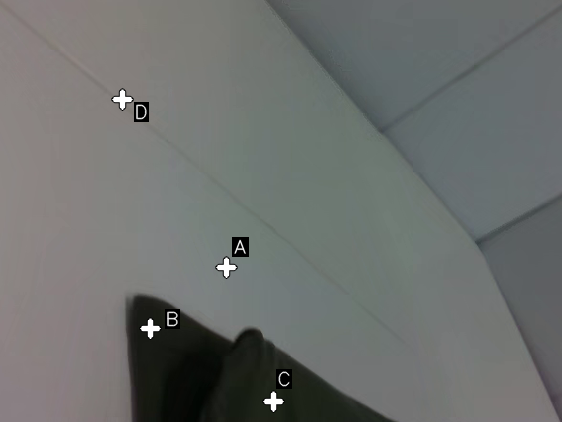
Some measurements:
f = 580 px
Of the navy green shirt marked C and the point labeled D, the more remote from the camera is the point labeled D.
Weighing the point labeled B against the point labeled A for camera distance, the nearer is the point labeled B.
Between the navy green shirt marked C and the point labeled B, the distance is 3 inches.
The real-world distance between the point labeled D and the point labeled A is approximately 5 inches.
